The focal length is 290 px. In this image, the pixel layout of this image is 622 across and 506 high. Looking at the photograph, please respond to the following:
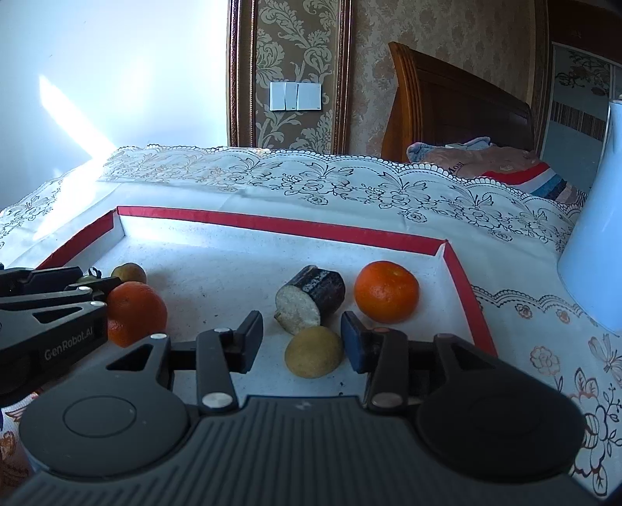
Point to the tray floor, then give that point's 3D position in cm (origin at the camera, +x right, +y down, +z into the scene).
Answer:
(233,280), at (-5.2, 2.6, 21.7)

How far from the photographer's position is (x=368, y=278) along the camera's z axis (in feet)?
0.596

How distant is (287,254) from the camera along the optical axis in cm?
24.0

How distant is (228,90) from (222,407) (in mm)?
814

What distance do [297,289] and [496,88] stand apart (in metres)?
1.932

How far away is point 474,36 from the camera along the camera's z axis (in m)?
1.088

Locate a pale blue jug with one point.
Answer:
[594, 241]

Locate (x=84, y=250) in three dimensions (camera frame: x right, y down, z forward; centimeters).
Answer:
(-20.1, 0.4, 21.4)

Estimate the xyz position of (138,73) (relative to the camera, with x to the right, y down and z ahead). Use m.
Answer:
(-0.454, -0.480, 0.605)

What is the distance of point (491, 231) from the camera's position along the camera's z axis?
0.315m

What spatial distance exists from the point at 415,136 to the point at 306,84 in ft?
1.540

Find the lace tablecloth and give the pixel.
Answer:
[350, 182]

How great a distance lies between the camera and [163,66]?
2.049 feet

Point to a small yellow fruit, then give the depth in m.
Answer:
[314,352], 0.139 m

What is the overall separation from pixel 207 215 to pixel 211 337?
175 mm

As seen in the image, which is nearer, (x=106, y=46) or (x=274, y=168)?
(x=274, y=168)

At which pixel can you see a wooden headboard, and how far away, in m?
[459, 116], 1.121 m

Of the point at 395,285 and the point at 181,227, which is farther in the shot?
the point at 181,227

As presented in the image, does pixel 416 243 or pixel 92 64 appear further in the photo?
pixel 92 64

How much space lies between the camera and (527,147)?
1685mm

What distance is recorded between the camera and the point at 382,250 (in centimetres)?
22.6

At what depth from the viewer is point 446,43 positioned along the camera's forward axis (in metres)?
1.027
